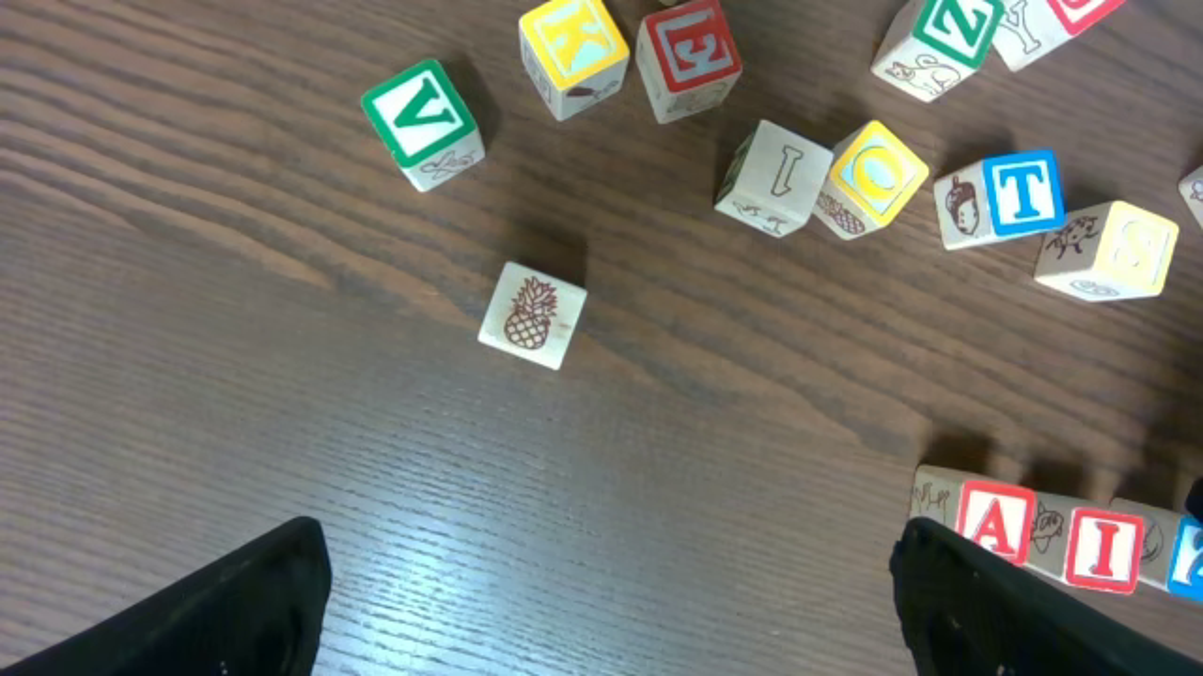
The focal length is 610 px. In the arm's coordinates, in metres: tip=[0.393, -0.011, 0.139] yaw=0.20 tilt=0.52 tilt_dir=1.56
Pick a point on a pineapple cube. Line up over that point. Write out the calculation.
Pineapple cube: pixel (536, 303)
Going straight down, the gripper lands at: (560, 442)
Gap right in the image ~ -0.010 m
Gap up in the image ~ 0.051 m
Image right, in the arm's axes = (cos(yaw), sin(yaw)) = (cos(0.20), sin(0.20)) = (0.980, 0.199)
Image up, in the arm's axes = (-sin(yaw), cos(yaw)) = (-0.199, 0.980)
Move = gap right * image right + gap up * image up = -0.010 * (0.980, 0.199) + 0.051 * (-0.199, 0.980) = (-0.020, 0.048) m
Target = tip + move = (0.393, -0.011) + (-0.020, 0.048) = (0.373, 0.037) m
Length of the move = sqrt((-0.020)**2 + 0.048**2) = 0.052 m
Lined up already (within 0.02 m)? 0.052 >= 0.02, so no
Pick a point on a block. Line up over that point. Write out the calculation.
Block: pixel (416, 109)
Going straight down, the gripper lands at: (560, 442)
Gap right in the image ~ -0.052 m
Gap up in the image ~ 0.117 m
Image right, in the arm's axes = (cos(yaw), sin(yaw)) = (cos(0.20), sin(0.20)) = (0.980, 0.199)
Image up, in the arm's axes = (-sin(yaw), cos(yaw)) = (-0.199, 0.980)
Move = gap right * image right + gap up * image up = -0.052 * (0.980, 0.199) + 0.117 * (-0.199, 0.980) = (-0.074, 0.104) m
Target = tip + move = (0.393, -0.011) + (-0.074, 0.104) = (0.319, 0.093) m
Length of the move = sqrt((-0.074)**2 + 0.104**2) = 0.128 m
Lined up already (within 0.02 m)? 0.128 >= 0.02, so no
